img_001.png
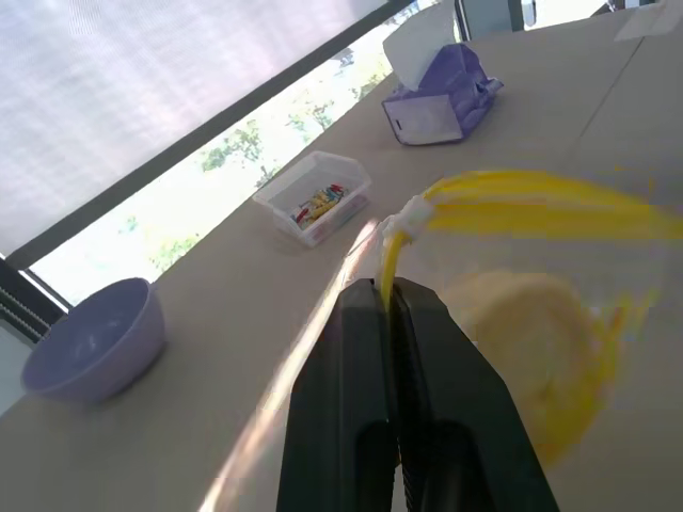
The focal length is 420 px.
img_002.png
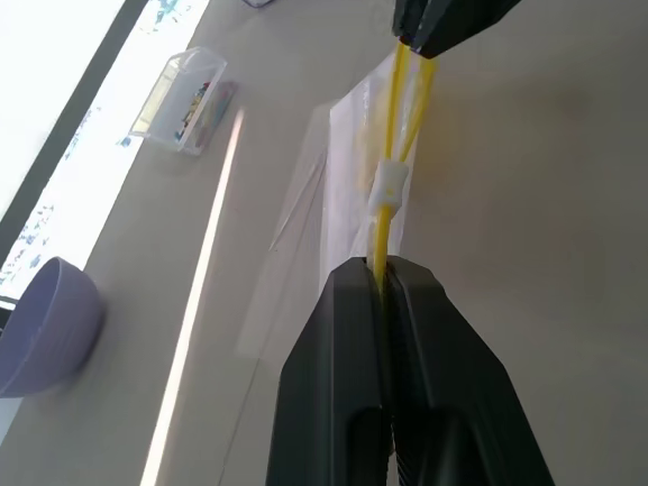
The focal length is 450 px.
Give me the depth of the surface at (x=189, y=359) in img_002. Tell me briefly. 310 mm, roughly.
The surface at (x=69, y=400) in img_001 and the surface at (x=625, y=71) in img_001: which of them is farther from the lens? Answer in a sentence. The more distant is the surface at (x=625, y=71) in img_001.
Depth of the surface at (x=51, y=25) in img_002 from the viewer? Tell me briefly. Looks like 692 mm.
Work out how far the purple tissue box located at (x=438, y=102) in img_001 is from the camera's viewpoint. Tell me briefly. Close to 455 mm.
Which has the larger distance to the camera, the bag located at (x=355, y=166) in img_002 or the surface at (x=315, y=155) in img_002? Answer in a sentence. The surface at (x=315, y=155) in img_002 is further.
